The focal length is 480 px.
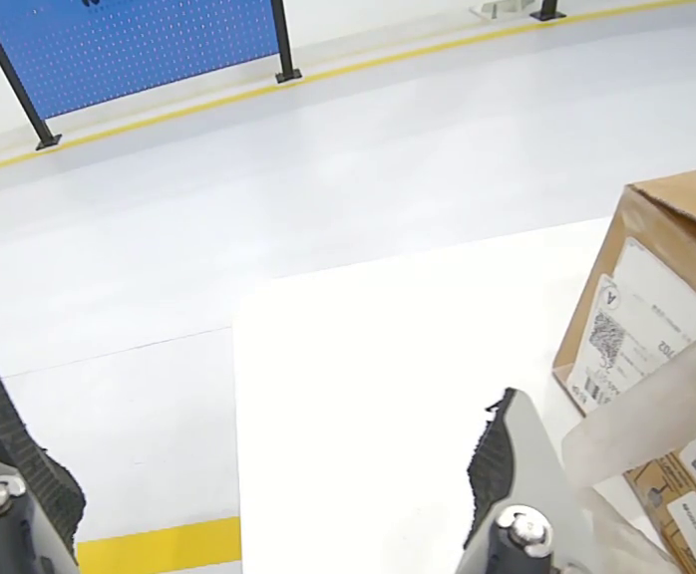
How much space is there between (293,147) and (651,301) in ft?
6.63

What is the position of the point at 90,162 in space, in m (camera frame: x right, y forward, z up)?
(-1.278, 2.311, 0.641)

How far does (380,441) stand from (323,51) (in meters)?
2.90

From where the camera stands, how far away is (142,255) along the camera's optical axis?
169.4cm

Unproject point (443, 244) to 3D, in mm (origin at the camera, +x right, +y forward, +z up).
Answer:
(288, 1601, 125)

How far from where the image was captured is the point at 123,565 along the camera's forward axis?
894mm

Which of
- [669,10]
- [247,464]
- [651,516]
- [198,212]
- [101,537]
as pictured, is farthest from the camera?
[669,10]

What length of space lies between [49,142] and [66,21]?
24.00 inches

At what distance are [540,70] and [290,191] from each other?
4.442 ft

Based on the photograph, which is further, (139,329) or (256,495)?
(139,329)

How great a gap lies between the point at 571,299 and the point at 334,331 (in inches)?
8.10

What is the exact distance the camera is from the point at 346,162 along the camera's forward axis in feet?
6.64

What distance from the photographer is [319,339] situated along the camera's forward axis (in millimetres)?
434

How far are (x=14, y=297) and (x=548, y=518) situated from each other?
6.376 feet

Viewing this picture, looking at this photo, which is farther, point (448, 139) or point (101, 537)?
point (448, 139)

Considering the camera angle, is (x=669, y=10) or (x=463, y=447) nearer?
(x=463, y=447)

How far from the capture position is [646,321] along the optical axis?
28.7 cm

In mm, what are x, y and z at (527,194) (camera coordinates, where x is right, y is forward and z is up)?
(579, 1759, 293)

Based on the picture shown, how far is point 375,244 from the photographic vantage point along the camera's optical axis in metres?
1.63

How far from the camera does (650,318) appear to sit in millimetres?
284

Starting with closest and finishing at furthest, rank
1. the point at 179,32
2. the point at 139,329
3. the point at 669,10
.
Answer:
1. the point at 139,329
2. the point at 179,32
3. the point at 669,10

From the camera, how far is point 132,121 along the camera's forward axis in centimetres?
261.9

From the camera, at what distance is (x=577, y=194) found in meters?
1.74
